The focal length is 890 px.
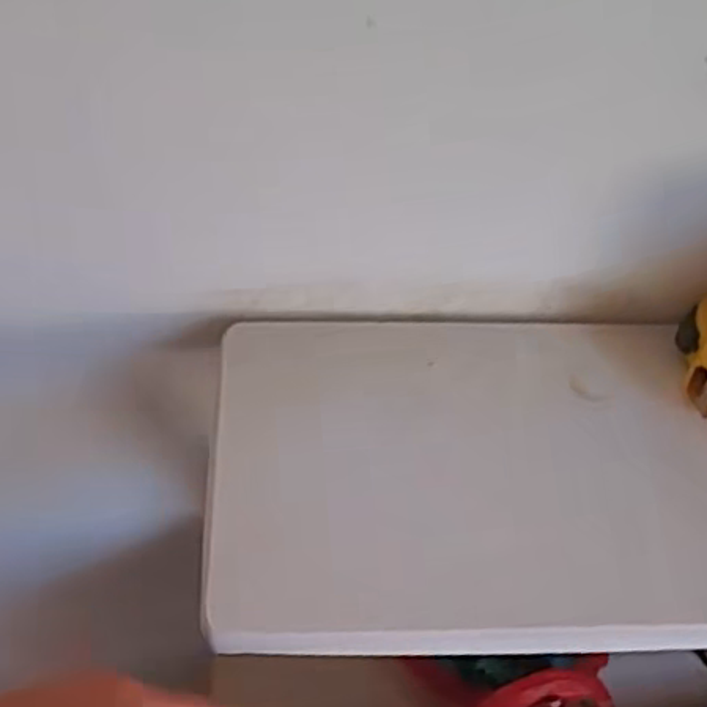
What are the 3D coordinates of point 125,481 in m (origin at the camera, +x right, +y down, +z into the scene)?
(-0.164, 0.093, 0.647)

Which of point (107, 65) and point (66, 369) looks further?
point (66, 369)

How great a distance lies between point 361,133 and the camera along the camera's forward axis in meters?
0.399

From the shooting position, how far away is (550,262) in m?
0.506

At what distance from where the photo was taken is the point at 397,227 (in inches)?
18.55

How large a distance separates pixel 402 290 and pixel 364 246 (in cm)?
4.9

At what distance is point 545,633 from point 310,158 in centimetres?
25.2

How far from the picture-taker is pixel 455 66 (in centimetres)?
36.2

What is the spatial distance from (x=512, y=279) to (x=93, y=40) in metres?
0.269

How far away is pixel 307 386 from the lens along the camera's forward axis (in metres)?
0.496

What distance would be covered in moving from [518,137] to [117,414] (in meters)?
0.320

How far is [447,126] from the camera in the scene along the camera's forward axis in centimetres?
40.2

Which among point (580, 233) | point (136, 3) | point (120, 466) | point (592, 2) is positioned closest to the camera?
point (136, 3)

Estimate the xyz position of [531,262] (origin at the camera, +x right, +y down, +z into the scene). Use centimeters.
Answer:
(10.1, -5.1, 50.4)

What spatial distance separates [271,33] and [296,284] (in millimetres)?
201

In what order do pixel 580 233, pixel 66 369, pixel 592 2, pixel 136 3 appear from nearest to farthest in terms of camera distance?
pixel 136 3 < pixel 592 2 < pixel 580 233 < pixel 66 369

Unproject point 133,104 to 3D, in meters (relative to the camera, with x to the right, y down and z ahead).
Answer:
(-0.089, -0.101, 0.374)

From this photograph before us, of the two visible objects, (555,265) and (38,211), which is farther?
(555,265)

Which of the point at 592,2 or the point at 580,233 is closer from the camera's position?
the point at 592,2

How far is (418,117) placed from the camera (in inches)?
15.50

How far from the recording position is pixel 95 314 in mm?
524

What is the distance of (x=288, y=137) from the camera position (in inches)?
15.66

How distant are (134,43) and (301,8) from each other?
2.62 inches
